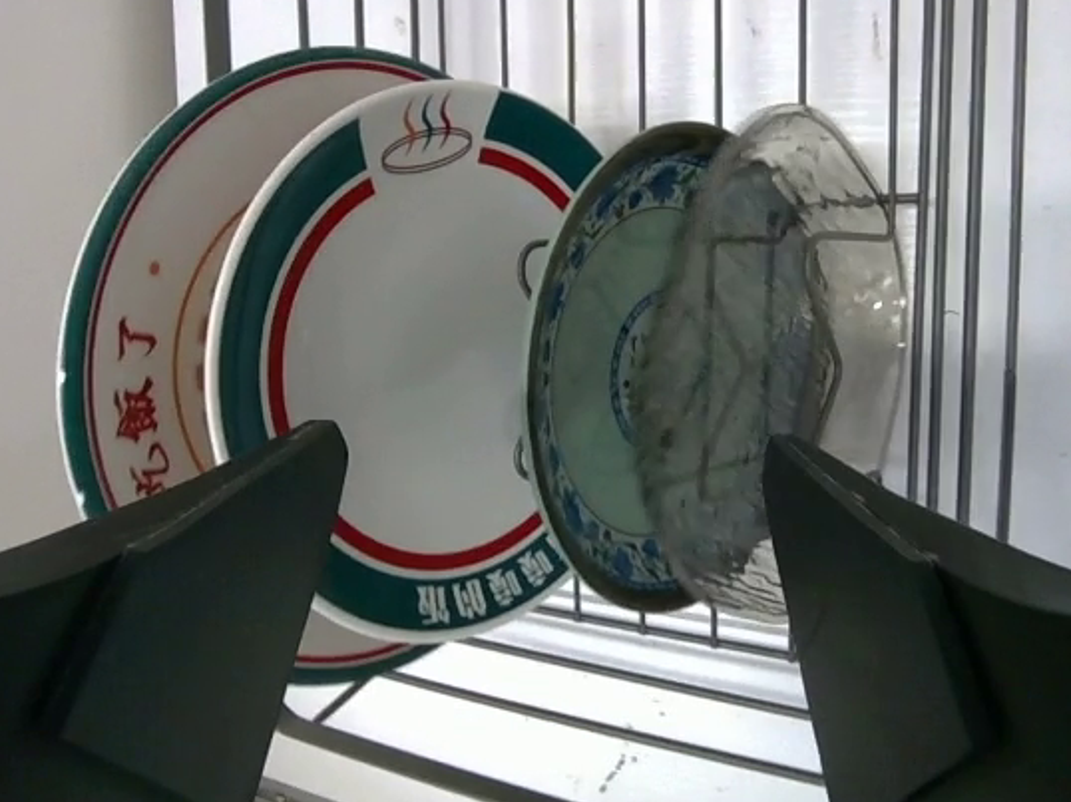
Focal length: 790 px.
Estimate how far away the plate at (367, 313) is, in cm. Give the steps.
True span ≈ 16.3 cm
Opposite edges: (373, 633), (416, 83)
Apparent span = √((416 - 373)² + (633 - 83)²) = 552 px
Distance = focal length · true span / apparent span = 790 · 16.3 / 552 = 23.3 cm
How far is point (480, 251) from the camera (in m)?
0.265
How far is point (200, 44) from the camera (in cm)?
42.2
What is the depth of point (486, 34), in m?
0.349
